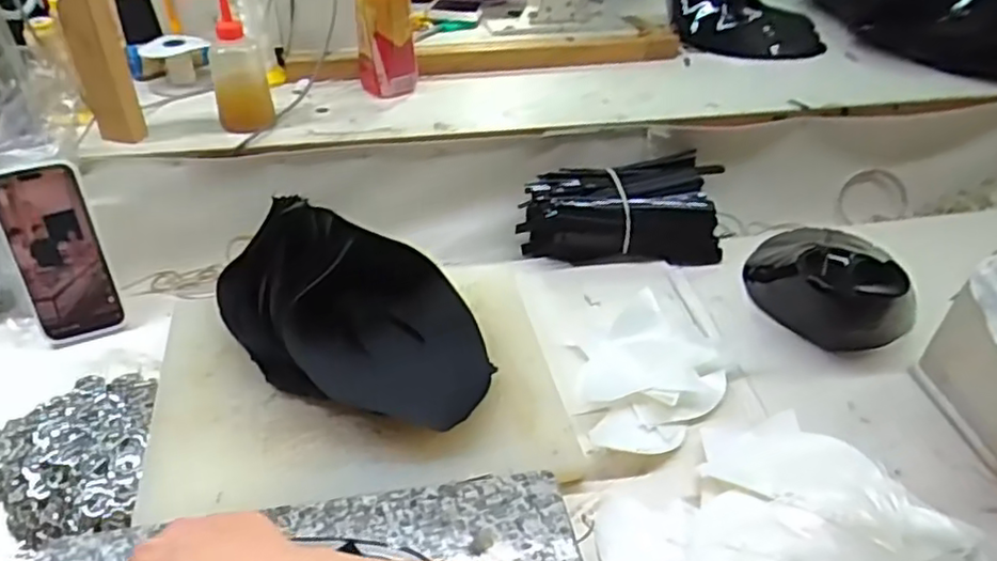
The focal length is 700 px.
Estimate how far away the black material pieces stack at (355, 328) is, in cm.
61.9
